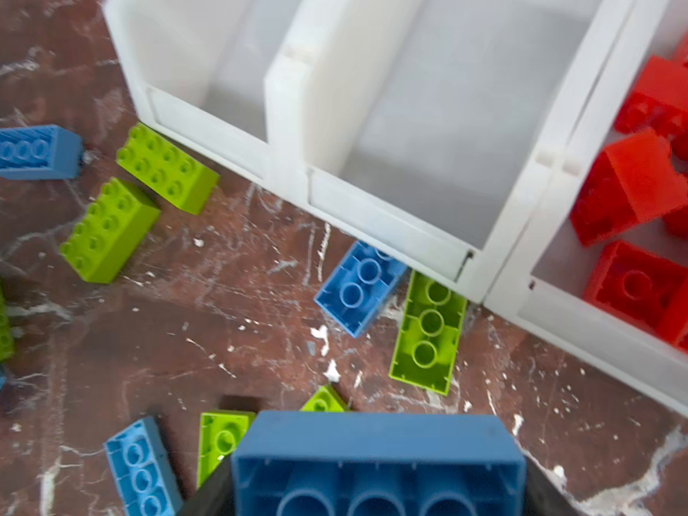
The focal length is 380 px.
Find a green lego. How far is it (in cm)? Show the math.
Pixel: (179, 178)
Endpoints: (127, 143), (208, 197)
Apparent size = √((208 − 127)² + (197 − 143)²) = 97 px
True size ≈ 6.7 cm
Distance = focal length × true size ÷ apparent size = 380 × 6.7 ÷ 97 = 26.2 cm
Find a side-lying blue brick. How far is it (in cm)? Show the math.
Pixel: (138, 461)
Endpoints: (117, 490), (172, 472)
Apparent size = √((172 − 117)² + (490 − 472)²) = 58 px
True size ≈ 3.8 cm
Distance = focal length × true size ÷ apparent size = 380 × 3.8 ÷ 58 = 24.9 cm
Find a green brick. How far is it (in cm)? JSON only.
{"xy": [120, 215], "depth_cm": 25.7}
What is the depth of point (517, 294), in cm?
17.2
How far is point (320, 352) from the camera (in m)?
0.235
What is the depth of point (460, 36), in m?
0.237
